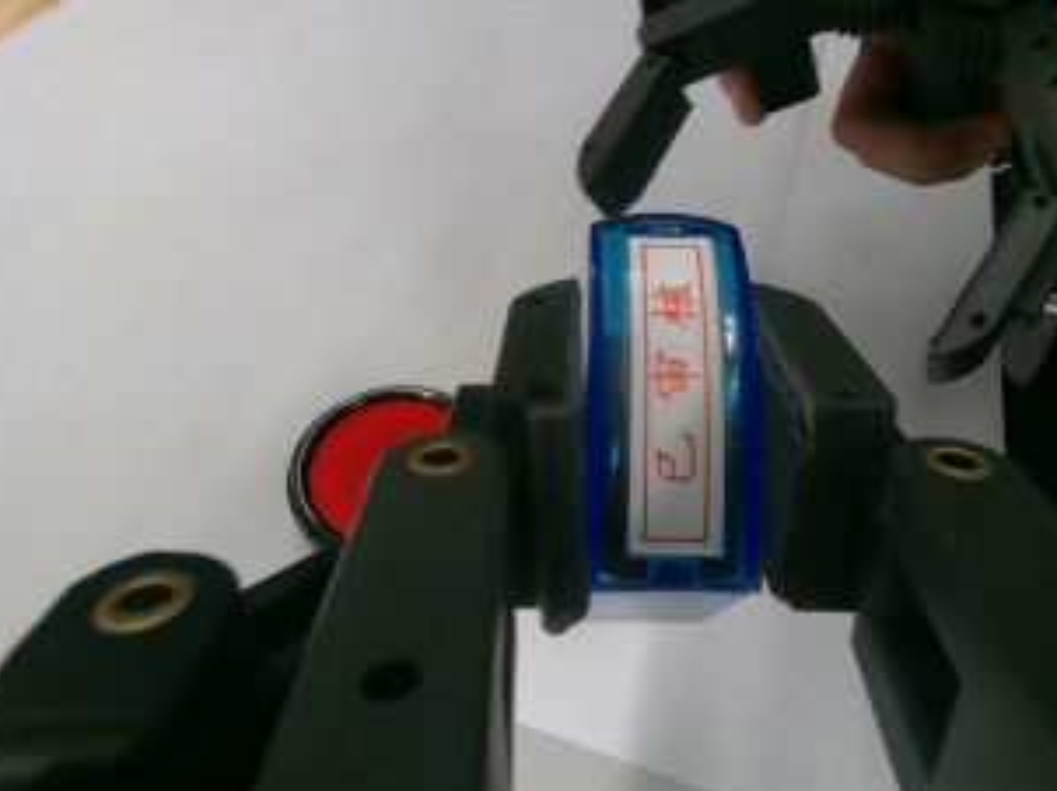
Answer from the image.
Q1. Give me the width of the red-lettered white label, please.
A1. 1.2 cm.

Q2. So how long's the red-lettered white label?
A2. 4.4 cm.

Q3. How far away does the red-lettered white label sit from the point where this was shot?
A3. 9.8 cm.

